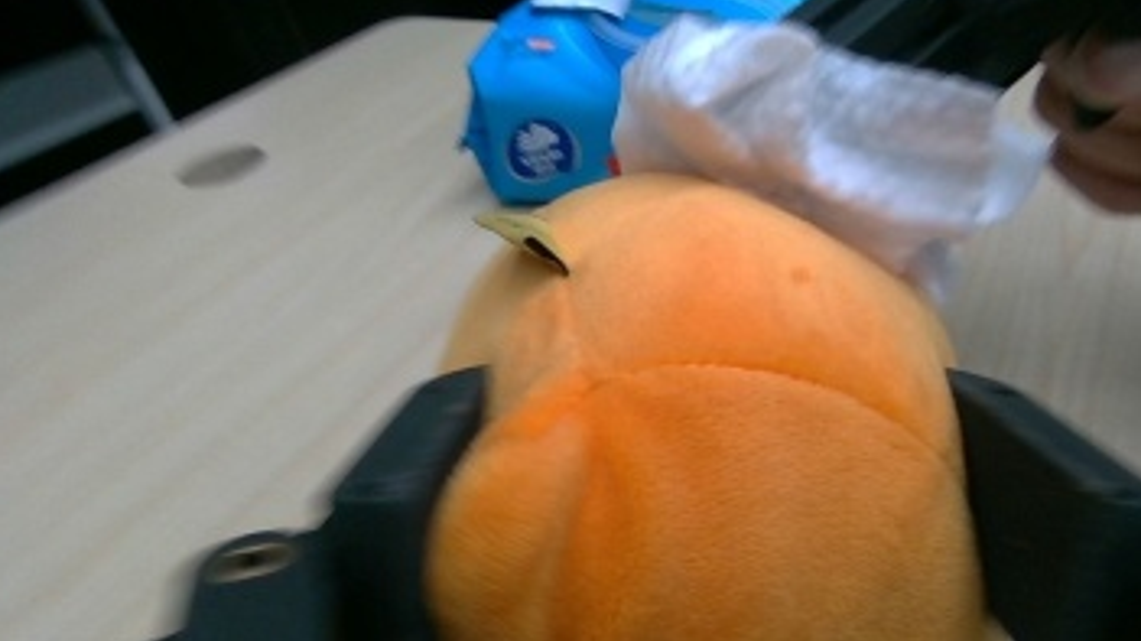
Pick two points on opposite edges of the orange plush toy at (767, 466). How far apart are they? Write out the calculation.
Real size: about 5.7 cm
Edge pixels: (463, 466), (960, 466)
Size in pixels = 960 - 463 = 497 px
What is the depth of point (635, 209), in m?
0.089
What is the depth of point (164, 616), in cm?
20.1
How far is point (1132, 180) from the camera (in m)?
0.173
